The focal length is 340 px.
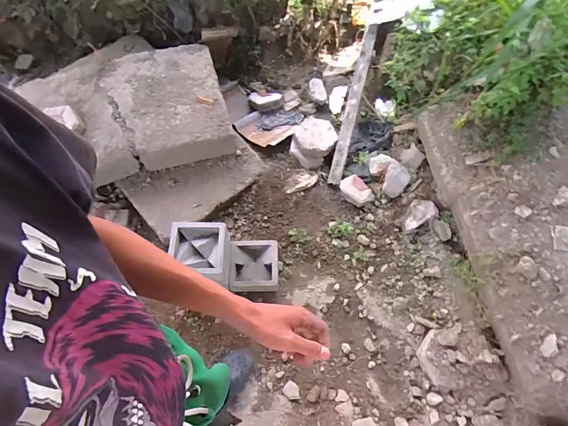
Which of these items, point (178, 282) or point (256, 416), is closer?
point (178, 282)

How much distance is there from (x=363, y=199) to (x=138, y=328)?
1.417m

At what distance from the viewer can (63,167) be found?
0.268 metres

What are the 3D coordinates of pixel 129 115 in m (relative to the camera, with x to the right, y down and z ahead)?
(-0.671, -0.422, 1.490)

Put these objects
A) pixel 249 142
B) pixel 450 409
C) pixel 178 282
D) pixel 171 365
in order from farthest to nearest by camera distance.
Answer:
pixel 249 142 > pixel 450 409 > pixel 178 282 > pixel 171 365

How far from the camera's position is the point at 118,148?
1.452 meters

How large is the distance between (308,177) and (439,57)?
772 millimetres

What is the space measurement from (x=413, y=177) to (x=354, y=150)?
328mm

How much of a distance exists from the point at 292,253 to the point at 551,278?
3.113 feet

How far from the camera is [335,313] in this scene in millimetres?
1465

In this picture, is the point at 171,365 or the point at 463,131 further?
the point at 463,131

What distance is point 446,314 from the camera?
1376 millimetres

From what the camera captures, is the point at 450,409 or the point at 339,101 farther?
the point at 339,101

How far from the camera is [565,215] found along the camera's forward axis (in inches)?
47.87

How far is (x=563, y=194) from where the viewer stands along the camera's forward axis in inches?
48.41

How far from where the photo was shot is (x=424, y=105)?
59.33 inches

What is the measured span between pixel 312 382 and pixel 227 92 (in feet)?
4.862

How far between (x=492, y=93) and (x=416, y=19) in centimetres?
51.1

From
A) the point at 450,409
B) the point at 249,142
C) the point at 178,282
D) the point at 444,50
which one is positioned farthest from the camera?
the point at 249,142

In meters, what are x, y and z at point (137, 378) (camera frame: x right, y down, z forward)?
(-0.134, 0.151, 0.313)

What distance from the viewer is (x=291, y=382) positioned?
1.341 meters

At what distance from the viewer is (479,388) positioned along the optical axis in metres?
1.257

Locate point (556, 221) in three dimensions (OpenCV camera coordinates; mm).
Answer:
(962, 29, 1211)
